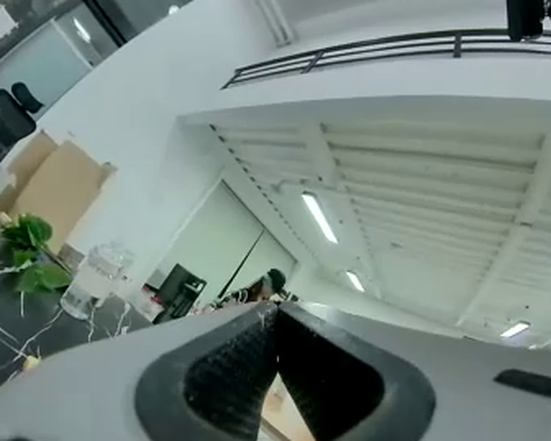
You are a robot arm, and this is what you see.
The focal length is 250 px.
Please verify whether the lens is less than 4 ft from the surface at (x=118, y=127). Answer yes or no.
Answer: No.
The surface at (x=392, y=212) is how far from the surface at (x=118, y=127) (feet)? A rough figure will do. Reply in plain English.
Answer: Between the surface at (x=118, y=127) and the surface at (x=392, y=212), the distance is 12 ft.
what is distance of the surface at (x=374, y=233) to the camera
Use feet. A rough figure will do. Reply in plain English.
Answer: The camera sees the surface at (x=374, y=233) at a depth of 12 ft.
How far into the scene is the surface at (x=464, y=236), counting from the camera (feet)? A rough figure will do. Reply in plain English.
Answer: The camera sees the surface at (x=464, y=236) at a depth of 8 ft.
